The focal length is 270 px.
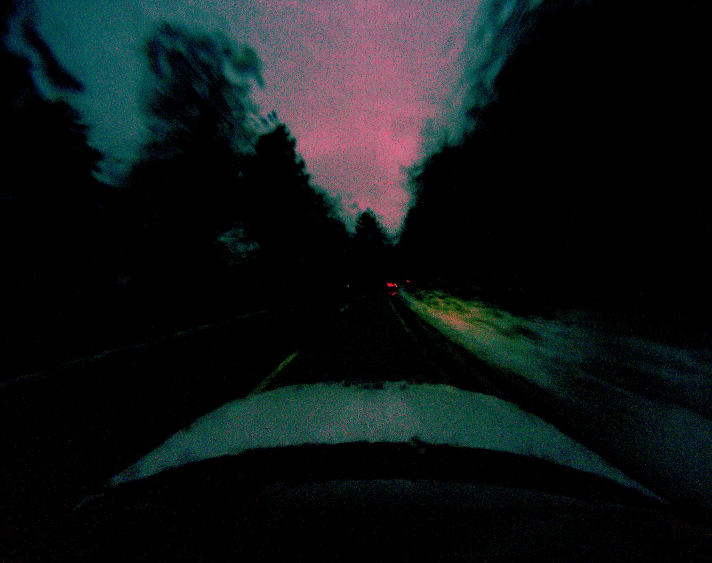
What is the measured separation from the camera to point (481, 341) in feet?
23.0

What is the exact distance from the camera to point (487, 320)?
7801mm

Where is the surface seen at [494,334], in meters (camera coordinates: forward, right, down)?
(7.01, 3.52, 1.41)

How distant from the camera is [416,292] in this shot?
24.0 metres

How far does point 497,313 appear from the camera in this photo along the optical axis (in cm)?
786

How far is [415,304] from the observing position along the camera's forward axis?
1743cm

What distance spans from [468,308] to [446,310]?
1721 millimetres

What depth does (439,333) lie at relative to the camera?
7.39 metres

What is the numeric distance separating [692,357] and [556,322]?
239 centimetres

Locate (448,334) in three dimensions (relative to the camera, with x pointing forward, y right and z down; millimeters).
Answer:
(7022, 2316, 1411)

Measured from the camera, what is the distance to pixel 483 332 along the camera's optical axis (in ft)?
24.5

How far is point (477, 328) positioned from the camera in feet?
26.3

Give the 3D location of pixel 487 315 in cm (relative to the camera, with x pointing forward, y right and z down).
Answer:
(817, 387, 108)

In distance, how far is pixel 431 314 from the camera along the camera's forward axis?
1250cm

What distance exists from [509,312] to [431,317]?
4.43 metres

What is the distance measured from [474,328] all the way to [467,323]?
2.48ft
